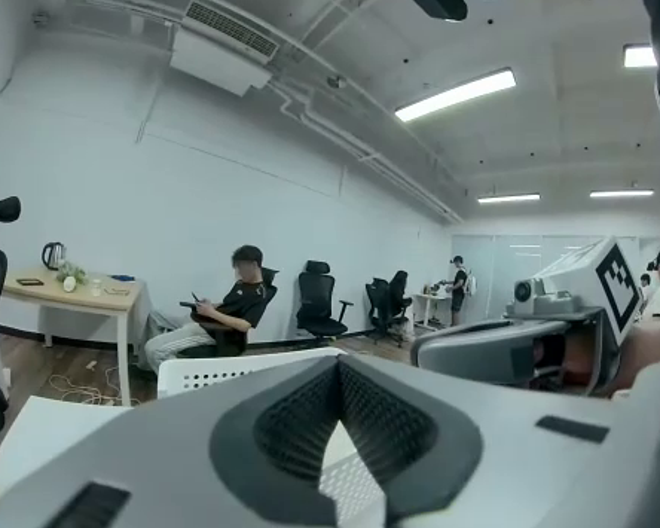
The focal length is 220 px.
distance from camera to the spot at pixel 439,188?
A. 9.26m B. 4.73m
B
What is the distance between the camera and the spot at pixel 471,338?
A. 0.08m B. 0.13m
B
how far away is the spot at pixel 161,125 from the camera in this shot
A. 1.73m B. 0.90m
A
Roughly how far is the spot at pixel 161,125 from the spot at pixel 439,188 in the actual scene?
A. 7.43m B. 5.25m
B
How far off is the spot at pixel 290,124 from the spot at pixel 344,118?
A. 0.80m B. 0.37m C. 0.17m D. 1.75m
A
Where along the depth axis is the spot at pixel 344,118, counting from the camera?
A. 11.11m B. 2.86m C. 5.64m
B
